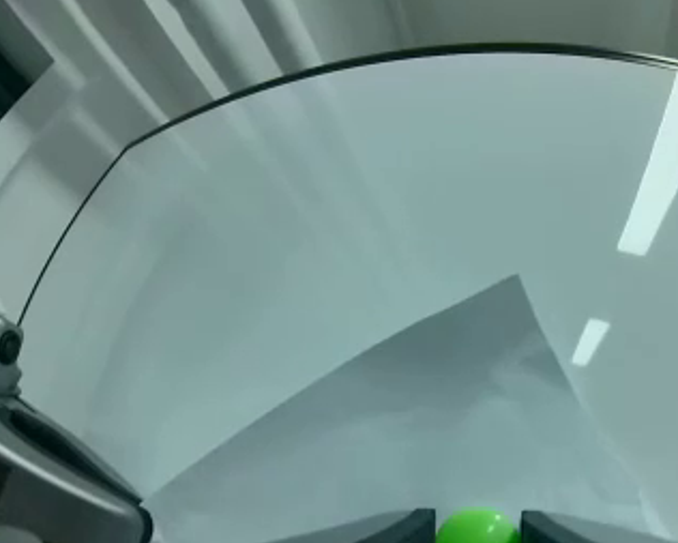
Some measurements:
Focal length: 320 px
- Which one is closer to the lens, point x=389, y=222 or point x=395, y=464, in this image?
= point x=395, y=464
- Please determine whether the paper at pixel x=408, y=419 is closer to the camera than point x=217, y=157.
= yes
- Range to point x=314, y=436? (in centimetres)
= 13.1
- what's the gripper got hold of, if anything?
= it seems to be holding a glossy bright green rounded object between its dark fingertips.
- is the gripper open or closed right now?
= partly open, around something
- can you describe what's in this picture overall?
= it's a view down onto a shiny pale surface with a curved dark edge, and what looks like a big pale sheet with a pointed corner on it. a bright green rounded thing sits between two dark fingertips at the bottom, and part of a grey and black device shows at the left. there are bright light reflections on the right and pale, fold-like shapes in the background.
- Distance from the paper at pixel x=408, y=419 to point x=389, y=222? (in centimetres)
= 10.6
